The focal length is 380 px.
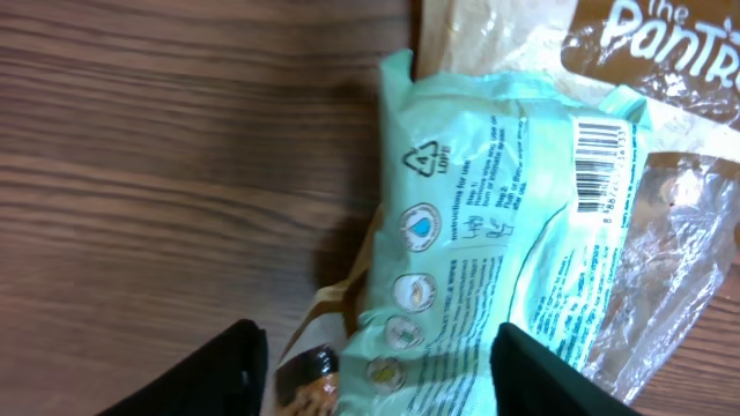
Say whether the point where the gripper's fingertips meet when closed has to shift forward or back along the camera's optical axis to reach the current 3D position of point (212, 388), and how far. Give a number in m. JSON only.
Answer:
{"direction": "back", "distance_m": 0.022}

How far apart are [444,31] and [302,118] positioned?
5.9cm

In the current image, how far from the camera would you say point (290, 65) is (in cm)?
13.6

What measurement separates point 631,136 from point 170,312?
186 millimetres

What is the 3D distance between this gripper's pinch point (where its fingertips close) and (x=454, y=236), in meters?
0.035

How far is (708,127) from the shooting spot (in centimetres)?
13.3

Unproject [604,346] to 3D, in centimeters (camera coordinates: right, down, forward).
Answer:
(9.8, 5.8, 15.7)

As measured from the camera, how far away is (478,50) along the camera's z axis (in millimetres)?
126

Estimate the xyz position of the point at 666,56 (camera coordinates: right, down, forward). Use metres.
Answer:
(0.100, -0.052, 0.126)

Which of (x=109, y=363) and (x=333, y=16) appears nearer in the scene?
(x=333, y=16)

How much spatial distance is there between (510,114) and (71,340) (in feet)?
0.689

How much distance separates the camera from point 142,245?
0.519 feet

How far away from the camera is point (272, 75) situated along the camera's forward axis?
0.137 metres

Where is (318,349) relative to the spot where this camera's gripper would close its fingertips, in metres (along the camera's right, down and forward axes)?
(-0.016, 0.010, 0.022)

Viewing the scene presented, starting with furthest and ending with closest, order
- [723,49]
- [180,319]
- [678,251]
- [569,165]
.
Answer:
[180,319], [678,251], [723,49], [569,165]

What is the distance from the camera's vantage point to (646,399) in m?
0.174

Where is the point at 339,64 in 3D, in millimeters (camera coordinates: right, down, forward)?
(-12, -52, 136)

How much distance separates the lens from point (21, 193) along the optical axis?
0.153 m

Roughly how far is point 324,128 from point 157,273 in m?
0.097

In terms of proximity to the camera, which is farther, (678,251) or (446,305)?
(678,251)

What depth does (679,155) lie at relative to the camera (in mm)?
136

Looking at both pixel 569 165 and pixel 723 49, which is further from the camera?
pixel 723 49

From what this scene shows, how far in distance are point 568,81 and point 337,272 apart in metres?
0.113

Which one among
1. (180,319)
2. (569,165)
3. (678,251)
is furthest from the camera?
(180,319)

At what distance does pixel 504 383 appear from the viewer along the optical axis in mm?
80

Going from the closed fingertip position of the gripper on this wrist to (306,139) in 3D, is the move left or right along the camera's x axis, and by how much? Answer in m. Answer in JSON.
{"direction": "left", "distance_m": 0.024}

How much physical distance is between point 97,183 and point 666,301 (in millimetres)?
238
